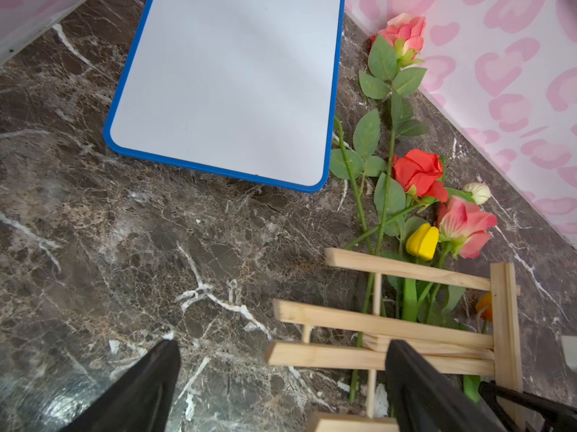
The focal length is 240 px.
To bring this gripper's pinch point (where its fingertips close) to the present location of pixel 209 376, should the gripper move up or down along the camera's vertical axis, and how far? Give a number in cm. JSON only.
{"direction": "down", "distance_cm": 8.6}

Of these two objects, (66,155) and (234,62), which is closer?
(66,155)

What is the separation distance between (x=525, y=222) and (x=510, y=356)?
29.7cm

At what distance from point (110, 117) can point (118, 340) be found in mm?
183

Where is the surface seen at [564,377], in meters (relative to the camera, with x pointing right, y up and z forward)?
(0.482, -0.265, 0.437)

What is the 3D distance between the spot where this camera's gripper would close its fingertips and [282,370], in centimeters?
17.8

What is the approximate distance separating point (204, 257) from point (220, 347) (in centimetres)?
8.0

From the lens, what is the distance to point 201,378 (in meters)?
0.215

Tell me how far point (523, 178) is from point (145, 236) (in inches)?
26.40

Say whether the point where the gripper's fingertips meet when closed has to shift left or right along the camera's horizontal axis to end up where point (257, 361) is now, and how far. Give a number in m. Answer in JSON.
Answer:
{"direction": "left", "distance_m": 0.028}

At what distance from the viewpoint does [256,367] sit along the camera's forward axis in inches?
9.26

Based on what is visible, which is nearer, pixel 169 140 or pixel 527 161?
pixel 169 140

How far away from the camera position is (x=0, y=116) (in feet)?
0.619

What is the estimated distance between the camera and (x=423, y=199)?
1.100 feet

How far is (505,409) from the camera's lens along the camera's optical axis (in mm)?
289

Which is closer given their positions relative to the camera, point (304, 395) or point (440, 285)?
point (304, 395)

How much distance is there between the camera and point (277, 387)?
0.787ft

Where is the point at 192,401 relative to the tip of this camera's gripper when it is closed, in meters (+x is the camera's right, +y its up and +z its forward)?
(-0.082, -0.102, 0.114)

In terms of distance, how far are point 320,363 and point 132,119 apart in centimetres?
26.8

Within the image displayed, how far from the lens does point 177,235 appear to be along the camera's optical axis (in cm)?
22.7

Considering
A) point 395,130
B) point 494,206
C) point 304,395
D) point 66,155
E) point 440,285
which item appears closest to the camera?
point 66,155

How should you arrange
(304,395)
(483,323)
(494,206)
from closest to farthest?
(304,395) → (483,323) → (494,206)

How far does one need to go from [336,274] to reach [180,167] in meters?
0.204

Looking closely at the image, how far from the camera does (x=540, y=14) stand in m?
0.318

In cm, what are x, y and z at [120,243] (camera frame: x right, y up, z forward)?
(-14.7, -2.3, 20.7)

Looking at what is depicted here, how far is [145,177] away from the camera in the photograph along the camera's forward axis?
0.224m

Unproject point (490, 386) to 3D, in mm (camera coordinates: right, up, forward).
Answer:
(246, -194, 302)
